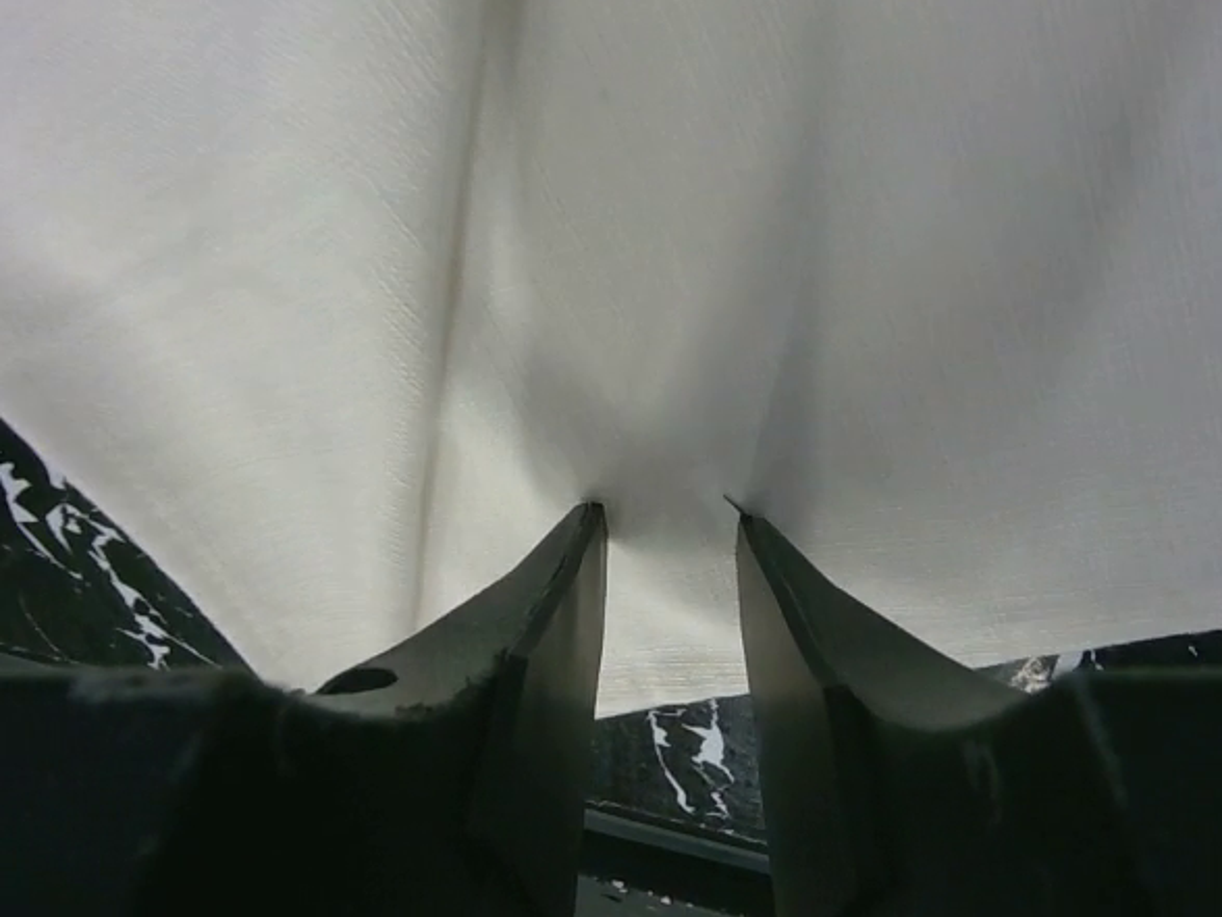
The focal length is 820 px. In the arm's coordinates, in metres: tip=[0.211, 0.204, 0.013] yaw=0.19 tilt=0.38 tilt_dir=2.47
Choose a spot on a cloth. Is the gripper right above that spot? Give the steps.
Cloth: at (666, 173)
Going straight down, the gripper lands at: (672, 516)
Offset right in the picture ≈ 0.000 m
Offset up in the picture ≈ 0.065 m
Picture right, in the arm's axes = (cos(yaw), sin(yaw)) = (cos(0.19), sin(0.19)) = (0.982, 0.189)
Picture up, in the arm's axes = (-sin(yaw), cos(yaw)) = (-0.189, 0.982)
Move = offset right × picture right + offset up × picture up = 0.000 × (0.982, 0.189) + 0.065 × (-0.189, 0.982) = (-0.012, 0.064) m
Goal = tip + move = (0.211, 0.204) + (-0.012, 0.064) = (0.199, 0.268) m
Distance to move = √((-0.012)² + 0.064²) = 0.065 m
Lined up (within 0.02 m)? 0.065 ≥ 0.02, so no
